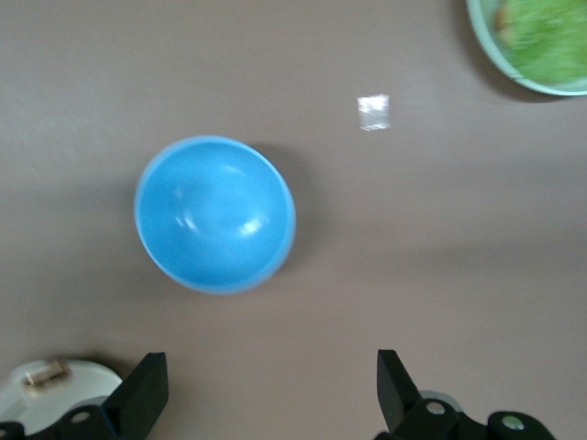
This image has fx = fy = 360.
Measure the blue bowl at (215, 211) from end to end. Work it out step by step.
Actual size: about 13.4 cm
Edges: (135, 215), (294, 215)
Size in the image = 294 - 135 = 159 px
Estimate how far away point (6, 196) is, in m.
0.348
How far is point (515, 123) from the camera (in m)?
0.335
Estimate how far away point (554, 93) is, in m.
0.304
